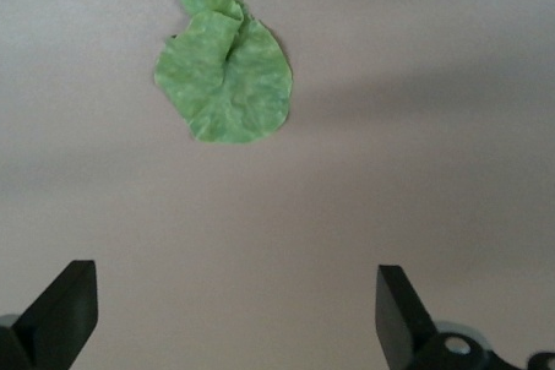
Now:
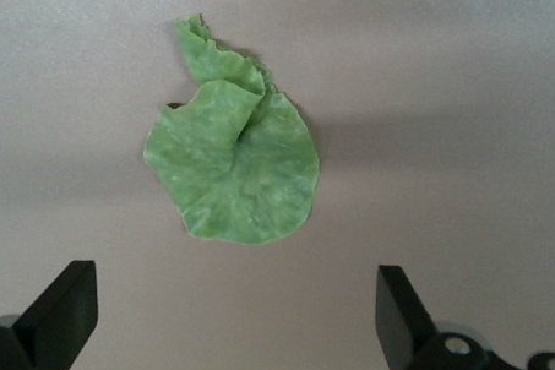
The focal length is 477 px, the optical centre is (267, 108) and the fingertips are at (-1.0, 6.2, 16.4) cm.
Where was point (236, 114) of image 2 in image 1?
[222, 37]
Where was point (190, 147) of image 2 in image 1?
[190, 69]
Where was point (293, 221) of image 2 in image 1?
[275, 122]
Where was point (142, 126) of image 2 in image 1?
[152, 56]
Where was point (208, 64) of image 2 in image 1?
[198, 0]
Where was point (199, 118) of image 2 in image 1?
[194, 42]
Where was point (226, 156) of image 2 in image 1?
[217, 72]
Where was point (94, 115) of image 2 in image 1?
[114, 50]
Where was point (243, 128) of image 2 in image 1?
[229, 49]
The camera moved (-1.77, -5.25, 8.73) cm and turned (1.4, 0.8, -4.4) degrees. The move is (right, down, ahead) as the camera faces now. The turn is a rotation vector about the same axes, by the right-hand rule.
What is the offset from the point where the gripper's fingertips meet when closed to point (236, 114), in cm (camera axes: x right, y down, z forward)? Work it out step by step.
Same point in image 1: (222, 37)
Lens distortion: small
With the camera's turn undone = (222, 37) rotated by (-1.4, -0.8, 4.4) degrees = (221, 45)
Disparity in y = 45 - 114 = -69 px
Pixels from centre = 45 - 108 = -63 px
Depth = (focal length × move down - pixels from centre × move ahead) / disparity = (477 × (-5.25) - (-63) × 8.73) / (-69) = (-2504.25 - (-549.99)) / (-69) = -1954.26 / (-69) = 28.3 cm
Right of the camera = (x - centre x) × depth / focal length = (236 - 267) × 28.3 / 477 = -1.8 cm
Down from the camera = (y - centre y) × depth / focal length = (114 - 108) × 28.3 / 477 = 0.4 cm
Offset = (right, down, depth) - fingertips = (-1.8, 0.4, 28.3) - (-1.0, 6.2, 16.4) = (-0.8, -5.8, 11.9) cm
Between the fingers? no
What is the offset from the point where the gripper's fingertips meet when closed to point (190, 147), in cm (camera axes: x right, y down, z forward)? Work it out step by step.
Same point in image 1: (190, 69)
Lens distortion: small
With the camera's turn undone = (190, 69) rotated by (-1.4, -0.8, 4.4) degrees = (186, 75)
Disparity in y = 75 - 147 = -72 px
Pixels from centre = 75 - 108 = -33 px
Depth = (focal length × move down - pixels from centre × move ahead) / disparity = (477 × (-5.25) - (-33) × 8.73) / (-72) = (-2504.25 - (-288.09)) / (-72) = -2216.16 / (-72) = 30.8 cm
Right of the camera = (x - centre x) × depth / focal length = (190 - 267) × 30.8 / 477 = -5.0 cm
Down from the camera = (y - centre y) × depth / focal length = (147 - 108) × 30.8 / 477 = 2.5 cm
Offset = (right, down, depth) - fingertips = (-5.0, 2.5, 30.8) - (-1.0, 6.2, 16.4) = (-4.0, -3.7, 14.4) cm
Between the fingers? no
